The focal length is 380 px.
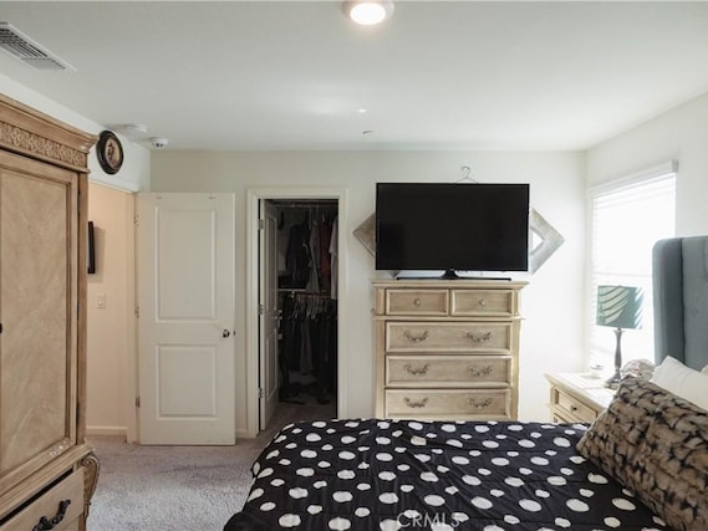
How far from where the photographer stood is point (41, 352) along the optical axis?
133 centimetres

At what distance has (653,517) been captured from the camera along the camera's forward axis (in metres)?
1.18

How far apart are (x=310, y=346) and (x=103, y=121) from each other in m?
2.64

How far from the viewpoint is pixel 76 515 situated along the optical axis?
4.86 feet

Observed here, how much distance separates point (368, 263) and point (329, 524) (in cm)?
217

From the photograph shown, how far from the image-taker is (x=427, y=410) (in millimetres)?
2733

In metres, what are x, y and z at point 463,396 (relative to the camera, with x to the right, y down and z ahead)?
(0.78, 0.93, 2.74)

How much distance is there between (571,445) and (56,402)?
205cm

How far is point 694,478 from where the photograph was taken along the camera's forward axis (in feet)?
3.64

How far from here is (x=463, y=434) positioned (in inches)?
68.9

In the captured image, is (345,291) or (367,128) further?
(345,291)

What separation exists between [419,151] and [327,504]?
8.67 ft

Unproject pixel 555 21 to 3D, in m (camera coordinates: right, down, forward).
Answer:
(0.75, -0.91, 1.44)

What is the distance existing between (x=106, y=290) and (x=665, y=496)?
376 centimetres

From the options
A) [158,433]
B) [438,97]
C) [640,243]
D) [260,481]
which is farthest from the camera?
[158,433]

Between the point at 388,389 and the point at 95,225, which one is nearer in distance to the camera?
the point at 388,389

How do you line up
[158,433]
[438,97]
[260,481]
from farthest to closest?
1. [158,433]
2. [438,97]
3. [260,481]

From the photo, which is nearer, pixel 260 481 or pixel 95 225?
pixel 260 481

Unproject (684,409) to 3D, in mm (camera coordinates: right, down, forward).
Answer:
(1102, 481, 1289)

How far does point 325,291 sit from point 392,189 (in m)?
1.58

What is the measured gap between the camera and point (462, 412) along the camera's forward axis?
2.74 metres

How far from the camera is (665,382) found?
1684 millimetres

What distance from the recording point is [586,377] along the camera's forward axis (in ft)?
8.23
